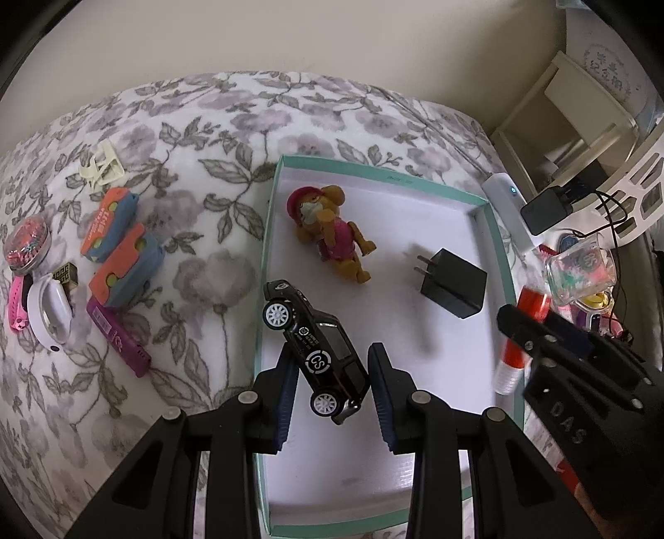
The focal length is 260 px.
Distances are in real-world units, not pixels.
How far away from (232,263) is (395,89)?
416mm

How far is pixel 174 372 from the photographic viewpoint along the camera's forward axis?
150 millimetres

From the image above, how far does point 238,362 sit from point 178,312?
0.059m

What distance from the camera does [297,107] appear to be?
0.263 m

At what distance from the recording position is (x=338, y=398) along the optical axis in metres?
0.098

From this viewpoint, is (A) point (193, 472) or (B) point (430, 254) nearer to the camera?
(A) point (193, 472)

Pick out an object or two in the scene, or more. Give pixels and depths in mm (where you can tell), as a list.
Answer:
- white round case (48, 311)
- black toy car (316, 344): 104 mm
- purple bar (118, 336): 137 mm
- black plug adapter (452, 282): 190 mm
- tube (513, 361): 127 mm

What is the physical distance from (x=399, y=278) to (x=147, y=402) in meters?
0.225

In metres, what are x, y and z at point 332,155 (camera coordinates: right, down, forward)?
(0.001, -0.137, 0.245)

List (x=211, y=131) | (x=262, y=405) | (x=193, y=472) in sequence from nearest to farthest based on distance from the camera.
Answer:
(x=193, y=472)
(x=262, y=405)
(x=211, y=131)

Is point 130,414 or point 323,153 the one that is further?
point 323,153

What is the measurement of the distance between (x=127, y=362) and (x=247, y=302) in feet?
0.349

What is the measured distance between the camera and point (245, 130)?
0.764 ft

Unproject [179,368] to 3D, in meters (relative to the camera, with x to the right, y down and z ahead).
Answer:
(-0.108, 0.060, 0.152)

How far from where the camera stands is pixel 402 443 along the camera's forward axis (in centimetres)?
6.2

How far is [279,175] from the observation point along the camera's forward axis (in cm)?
19.4

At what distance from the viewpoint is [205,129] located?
224 mm

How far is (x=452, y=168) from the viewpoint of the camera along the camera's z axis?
0.288 meters
